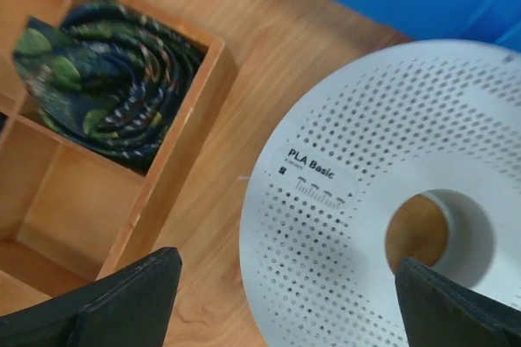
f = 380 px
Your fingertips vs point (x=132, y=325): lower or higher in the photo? In the photo, the fingertips appear higher than point (x=132, y=325).
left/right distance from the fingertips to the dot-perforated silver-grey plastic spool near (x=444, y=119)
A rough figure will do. From here, 0.08m right.
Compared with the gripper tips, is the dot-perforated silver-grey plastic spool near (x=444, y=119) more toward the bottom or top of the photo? The dot-perforated silver-grey plastic spool near (x=444, y=119) is closer to the top edge than the gripper tips.
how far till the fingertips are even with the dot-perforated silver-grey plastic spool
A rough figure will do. About 0.07m along the axis.
